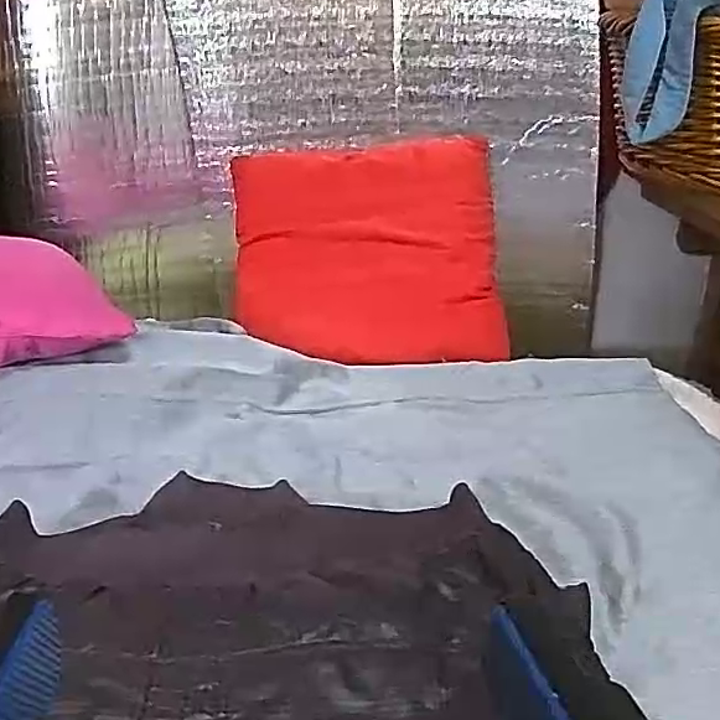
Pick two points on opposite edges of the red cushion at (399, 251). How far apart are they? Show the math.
True size ≈ 40.6 cm
Edges: (235, 257), (495, 248)
Size in the image = √((495 − 235)² + (257 − 248)²) = 260 px
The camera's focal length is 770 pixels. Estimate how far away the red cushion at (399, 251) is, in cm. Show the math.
Distance from the camera = focal length × true size / size in the image = 770 × 40.6 / 260 = 120.2 cm
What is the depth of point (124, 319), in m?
0.893
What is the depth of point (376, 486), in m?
0.748
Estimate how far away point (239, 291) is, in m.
1.166
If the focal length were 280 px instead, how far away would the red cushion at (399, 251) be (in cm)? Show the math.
Distance from the camera = focal length × true size / size in the image = 280 × 40.6 / 260 = 43.7 cm
